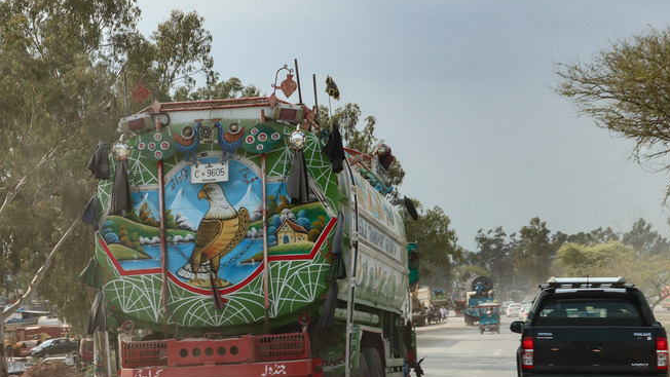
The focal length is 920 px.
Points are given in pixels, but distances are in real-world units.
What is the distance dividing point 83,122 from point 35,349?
30.5 metres

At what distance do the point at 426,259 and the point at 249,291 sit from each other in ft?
175

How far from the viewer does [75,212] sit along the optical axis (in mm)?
25266

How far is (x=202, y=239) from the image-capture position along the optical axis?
31.4 ft

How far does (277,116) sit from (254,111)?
0.96ft

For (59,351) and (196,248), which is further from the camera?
(59,351)

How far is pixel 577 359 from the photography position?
35.0 feet

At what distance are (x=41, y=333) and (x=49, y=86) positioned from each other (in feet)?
139

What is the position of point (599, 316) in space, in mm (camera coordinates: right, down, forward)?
(3302, 1602, 11395)

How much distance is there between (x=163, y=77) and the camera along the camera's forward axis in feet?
101

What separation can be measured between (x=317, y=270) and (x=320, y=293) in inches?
9.1

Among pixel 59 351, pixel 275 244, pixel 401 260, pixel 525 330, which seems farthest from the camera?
pixel 59 351

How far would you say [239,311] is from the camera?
31.1 ft

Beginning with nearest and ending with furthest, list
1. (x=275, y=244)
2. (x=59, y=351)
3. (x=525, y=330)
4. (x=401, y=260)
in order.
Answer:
(x=275, y=244)
(x=525, y=330)
(x=401, y=260)
(x=59, y=351)

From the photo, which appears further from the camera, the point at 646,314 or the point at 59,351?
the point at 59,351

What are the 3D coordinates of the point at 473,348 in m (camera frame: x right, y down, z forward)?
(5.24, 6.07, 34.67)

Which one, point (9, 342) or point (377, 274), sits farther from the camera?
point (9, 342)

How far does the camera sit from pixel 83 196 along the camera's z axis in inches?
983

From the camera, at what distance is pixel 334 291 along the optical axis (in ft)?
30.9

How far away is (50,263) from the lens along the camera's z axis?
2580 cm

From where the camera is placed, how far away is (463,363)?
26.6m

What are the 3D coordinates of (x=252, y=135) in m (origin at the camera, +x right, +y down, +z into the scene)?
(-0.86, -0.55, 9.61)

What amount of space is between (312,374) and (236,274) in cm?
129
